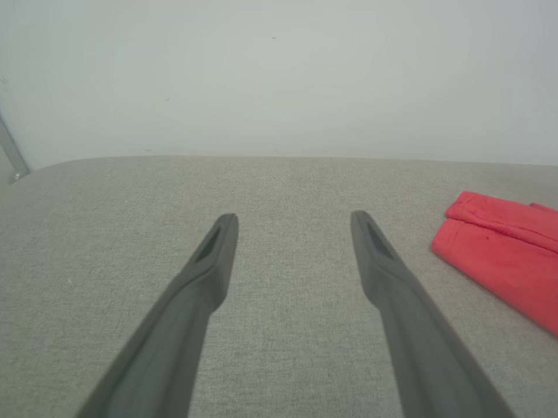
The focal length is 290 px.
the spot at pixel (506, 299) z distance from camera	0.22 meters.
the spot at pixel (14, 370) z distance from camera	0.20 meters.
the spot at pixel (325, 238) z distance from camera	0.29 meters.
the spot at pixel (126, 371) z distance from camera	0.06 meters.
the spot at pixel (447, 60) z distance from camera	0.52 meters.
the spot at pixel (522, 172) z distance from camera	0.43 meters.
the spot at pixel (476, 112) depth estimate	0.58 meters.
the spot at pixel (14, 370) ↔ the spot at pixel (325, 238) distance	0.26 meters.
